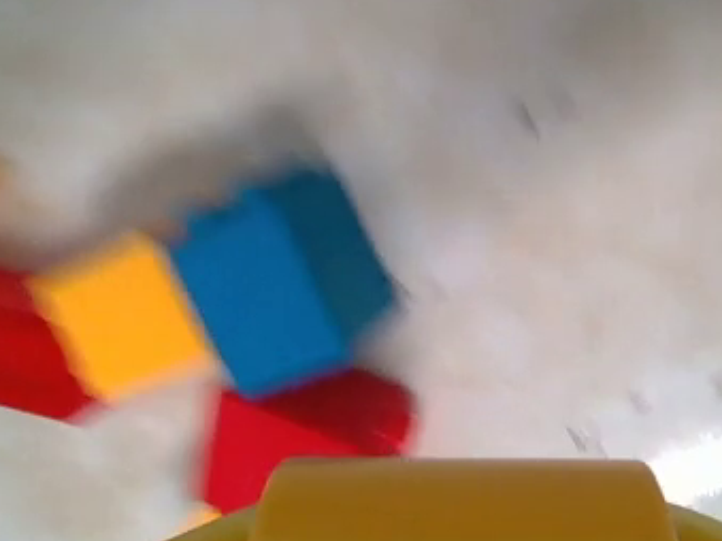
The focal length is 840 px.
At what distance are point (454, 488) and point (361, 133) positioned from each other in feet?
0.464

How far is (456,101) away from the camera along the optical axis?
18.5 cm

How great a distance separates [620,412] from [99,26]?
162mm

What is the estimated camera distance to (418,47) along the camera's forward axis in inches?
7.31

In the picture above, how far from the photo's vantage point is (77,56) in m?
0.226

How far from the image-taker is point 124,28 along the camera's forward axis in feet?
0.713

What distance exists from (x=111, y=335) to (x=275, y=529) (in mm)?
151

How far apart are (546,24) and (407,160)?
0.147 ft

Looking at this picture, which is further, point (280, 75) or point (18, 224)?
point (18, 224)

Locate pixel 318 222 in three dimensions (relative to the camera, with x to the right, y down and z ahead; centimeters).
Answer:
(-0.9, -1.1, 18.8)

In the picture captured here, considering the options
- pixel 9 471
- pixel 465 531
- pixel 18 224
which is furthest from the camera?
pixel 9 471

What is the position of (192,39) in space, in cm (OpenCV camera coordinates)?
(-4.1, -5.7, 21.0)

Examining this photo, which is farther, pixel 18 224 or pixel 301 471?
pixel 18 224

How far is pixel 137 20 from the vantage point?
215 mm

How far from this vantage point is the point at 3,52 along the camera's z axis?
0.774 ft

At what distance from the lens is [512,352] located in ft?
0.651

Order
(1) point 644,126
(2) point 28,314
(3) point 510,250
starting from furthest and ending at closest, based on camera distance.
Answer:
(2) point 28,314, (3) point 510,250, (1) point 644,126

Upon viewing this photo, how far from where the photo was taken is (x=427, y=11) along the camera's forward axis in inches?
7.18

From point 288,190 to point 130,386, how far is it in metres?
0.065

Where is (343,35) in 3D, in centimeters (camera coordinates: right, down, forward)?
(-0.4, -5.4, 19.2)

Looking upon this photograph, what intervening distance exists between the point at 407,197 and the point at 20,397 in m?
0.123

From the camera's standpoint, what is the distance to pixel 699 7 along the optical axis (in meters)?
0.158

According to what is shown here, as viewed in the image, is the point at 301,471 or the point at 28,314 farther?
the point at 28,314
